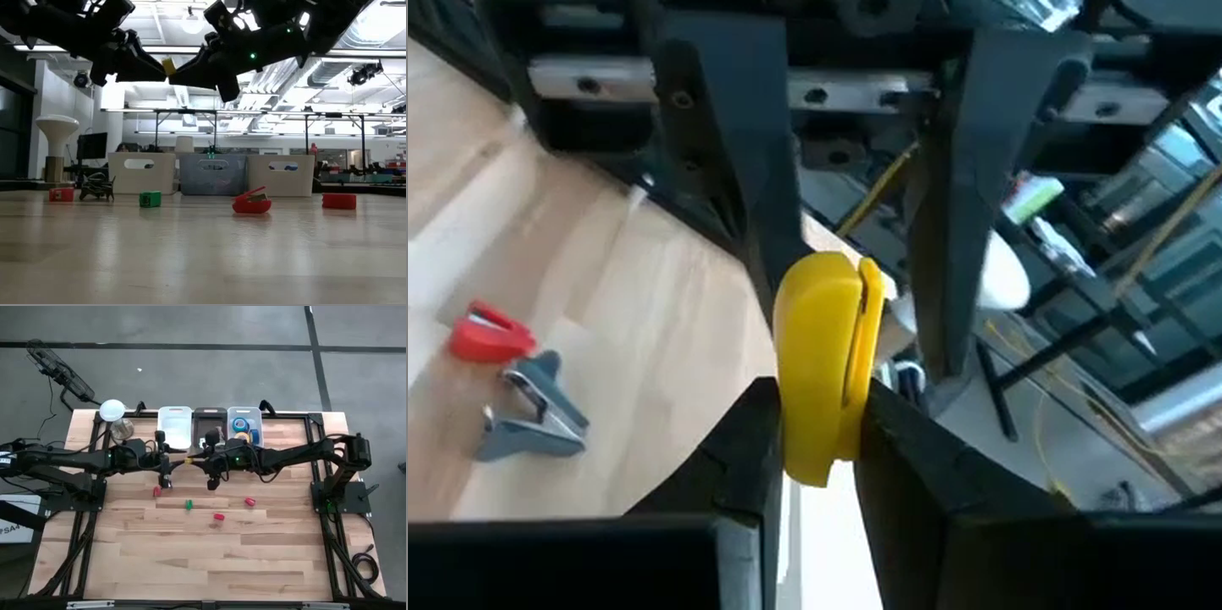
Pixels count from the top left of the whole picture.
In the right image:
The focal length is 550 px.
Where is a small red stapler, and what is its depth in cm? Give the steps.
Pixel: (488, 332)
Edges: (482, 362), (505, 315)
Size in pixels = √((505 - 482)² + (362 - 315)²) = 52 px
Actual size ≈ 2.7 cm
Distance = focal length × actual size / size in pixels = 550 × 2.7 / 52 = 28.6 cm
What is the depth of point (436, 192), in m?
0.330
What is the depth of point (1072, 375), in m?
4.045
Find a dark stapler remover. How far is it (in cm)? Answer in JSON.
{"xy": [541, 411], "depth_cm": 27.2}
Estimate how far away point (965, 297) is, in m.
0.113
